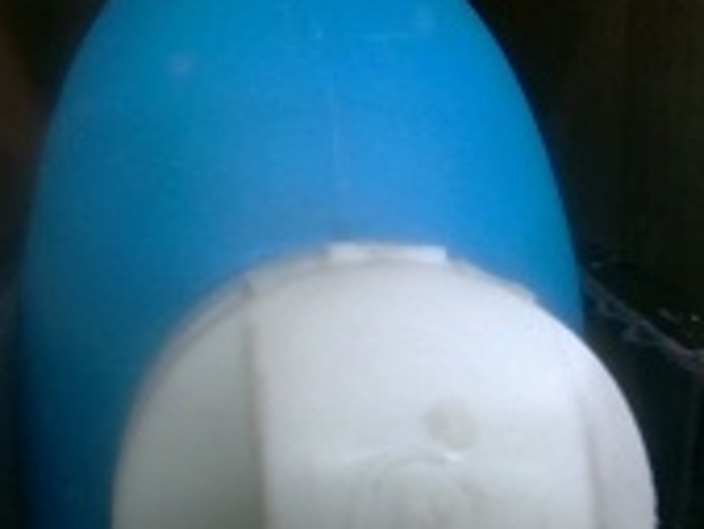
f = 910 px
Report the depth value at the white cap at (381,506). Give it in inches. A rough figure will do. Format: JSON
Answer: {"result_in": 2}
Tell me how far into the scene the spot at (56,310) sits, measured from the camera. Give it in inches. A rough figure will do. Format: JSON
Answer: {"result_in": 3}
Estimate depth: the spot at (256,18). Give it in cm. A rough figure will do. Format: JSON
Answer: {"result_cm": 8}
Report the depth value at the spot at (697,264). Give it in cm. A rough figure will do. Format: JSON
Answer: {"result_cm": 9}
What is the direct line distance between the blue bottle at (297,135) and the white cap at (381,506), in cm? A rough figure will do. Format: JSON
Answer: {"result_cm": 3}
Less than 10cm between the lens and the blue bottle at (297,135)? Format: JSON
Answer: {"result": true}
